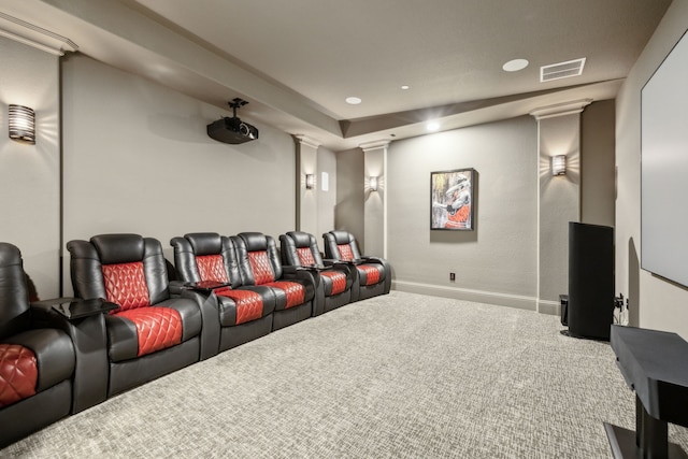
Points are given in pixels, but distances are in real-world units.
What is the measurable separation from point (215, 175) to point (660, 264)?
4.57 m

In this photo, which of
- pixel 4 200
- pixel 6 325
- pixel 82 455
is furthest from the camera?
pixel 4 200

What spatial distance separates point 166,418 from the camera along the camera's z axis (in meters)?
1.94

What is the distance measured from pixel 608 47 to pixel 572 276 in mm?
2295

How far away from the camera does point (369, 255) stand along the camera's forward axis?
6.12 m

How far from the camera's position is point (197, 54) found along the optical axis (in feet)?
10.6

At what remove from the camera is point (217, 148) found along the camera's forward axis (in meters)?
4.27

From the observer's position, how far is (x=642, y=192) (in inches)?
97.9

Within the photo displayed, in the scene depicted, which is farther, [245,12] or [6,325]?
[245,12]

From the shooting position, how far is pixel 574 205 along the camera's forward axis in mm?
4176

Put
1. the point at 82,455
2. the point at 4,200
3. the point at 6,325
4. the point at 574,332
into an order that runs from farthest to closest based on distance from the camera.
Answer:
the point at 574,332, the point at 4,200, the point at 6,325, the point at 82,455

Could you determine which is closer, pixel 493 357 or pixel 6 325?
pixel 6 325

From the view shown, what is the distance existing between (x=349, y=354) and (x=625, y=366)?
199 cm

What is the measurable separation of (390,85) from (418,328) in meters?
3.07

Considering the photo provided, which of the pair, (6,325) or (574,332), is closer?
(6,325)

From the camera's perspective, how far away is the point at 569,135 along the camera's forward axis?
4203 millimetres

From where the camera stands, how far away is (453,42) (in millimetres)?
3031

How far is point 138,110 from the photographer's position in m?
3.41

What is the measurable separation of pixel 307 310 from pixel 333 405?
1.96 metres

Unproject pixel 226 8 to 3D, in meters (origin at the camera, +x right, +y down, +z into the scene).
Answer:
(-0.99, -1.86, 2.61)

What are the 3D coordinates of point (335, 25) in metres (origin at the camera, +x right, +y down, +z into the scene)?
(-0.07, -1.85, 2.81)

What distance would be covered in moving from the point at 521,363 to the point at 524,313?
189cm

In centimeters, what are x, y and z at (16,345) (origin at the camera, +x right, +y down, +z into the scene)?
(-189, 67, 180)
